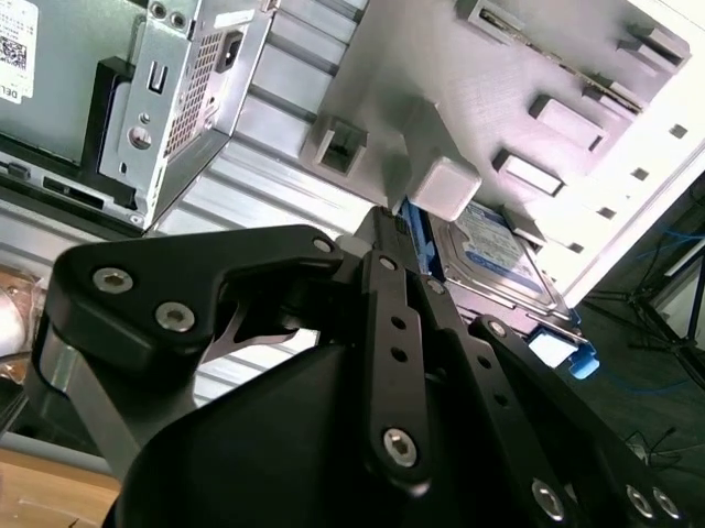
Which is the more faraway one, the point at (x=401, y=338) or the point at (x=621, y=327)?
the point at (x=621, y=327)

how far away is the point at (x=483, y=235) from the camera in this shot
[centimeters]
around 30.4 cm

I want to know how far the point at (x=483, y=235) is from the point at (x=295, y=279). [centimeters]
around 22.1 cm

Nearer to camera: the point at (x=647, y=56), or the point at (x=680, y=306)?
the point at (x=647, y=56)

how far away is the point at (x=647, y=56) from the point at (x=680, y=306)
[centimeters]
around 126.9 cm

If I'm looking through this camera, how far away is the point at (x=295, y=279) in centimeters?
around 11.1 cm

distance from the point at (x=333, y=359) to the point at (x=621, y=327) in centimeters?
around 163.9 cm

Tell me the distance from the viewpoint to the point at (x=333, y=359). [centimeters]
around 8.7 cm

